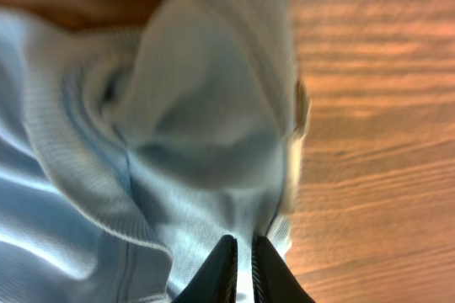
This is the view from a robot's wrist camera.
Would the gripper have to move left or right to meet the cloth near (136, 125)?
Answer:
left
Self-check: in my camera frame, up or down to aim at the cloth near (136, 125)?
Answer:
up
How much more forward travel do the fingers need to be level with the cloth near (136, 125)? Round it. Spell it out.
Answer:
one inch
